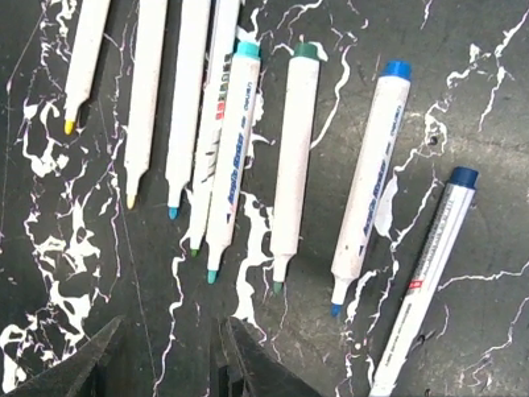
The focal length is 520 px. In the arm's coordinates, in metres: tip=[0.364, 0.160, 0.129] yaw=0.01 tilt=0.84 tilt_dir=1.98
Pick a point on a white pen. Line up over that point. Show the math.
White pen: at (454, 205)
Spot straight below the gripper: (267, 274)
Offset right in the image ≈ 0.079 m
Offset up in the image ≈ 0.034 m
Image right, in the arm's axes = (cos(yaw), sin(yaw)) = (cos(0.01), sin(0.01)) = (1.000, 0.010)
Image up, in the arm's axes = (-sin(yaw), cos(yaw)) = (-0.010, 1.000)
Move = offset right · image right + offset up · image up = 0.079 · (1.000, 0.010) + 0.034 · (-0.010, 1.000) = (0.079, 0.035) m
Target = tip + move = (0.364, 0.160) + (0.079, 0.035) = (0.443, 0.195) m
Length of the move = √(0.079² + 0.035²) = 0.086 m
Lined up already (within 0.02 m)? 0.086 ≥ 0.02, so no
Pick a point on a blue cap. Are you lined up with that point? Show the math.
Blue cap: at (396, 69)
Spot straight below the gripper: (267, 274)
Offset right in the image ≈ 0.055 m
Offset up in the image ≈ 0.089 m
Image right, in the arm's axes = (cos(yaw), sin(yaw)) = (cos(0.01), sin(0.01)) = (1.000, 0.010)
Image up, in the arm's axes = (-sin(yaw), cos(yaw)) = (-0.010, 1.000)
Move = offset right · image right + offset up · image up = 0.055 · (1.000, 0.010) + 0.089 · (-0.010, 1.000) = (0.054, 0.090) m
Target = tip + move = (0.364, 0.160) + (0.054, 0.090) = (0.418, 0.250) m
Length of the move = √(0.054² + 0.090²) = 0.105 m
Lined up (within 0.02 m)? 0.105 ≥ 0.02, so no
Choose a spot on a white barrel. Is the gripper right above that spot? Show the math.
White barrel: at (301, 82)
Spot straight below the gripper: (267, 274)
Offset right in the image ≈ 0.016 m
Offset up in the image ≈ 0.087 m
Image right, in the arm's axes = (cos(yaw), sin(yaw)) = (cos(0.01), sin(0.01)) = (1.000, 0.010)
Image up, in the arm's axes = (-sin(yaw), cos(yaw)) = (-0.010, 1.000)
Move = offset right · image right + offset up · image up = 0.016 · (1.000, 0.010) + 0.087 · (-0.010, 1.000) = (0.015, 0.087) m
Target = tip + move = (0.364, 0.160) + (0.015, 0.087) = (0.379, 0.247) m
Length of the move = √(0.015² + 0.087²) = 0.088 m
Lined up (within 0.02 m)? 0.088 ≥ 0.02, so no
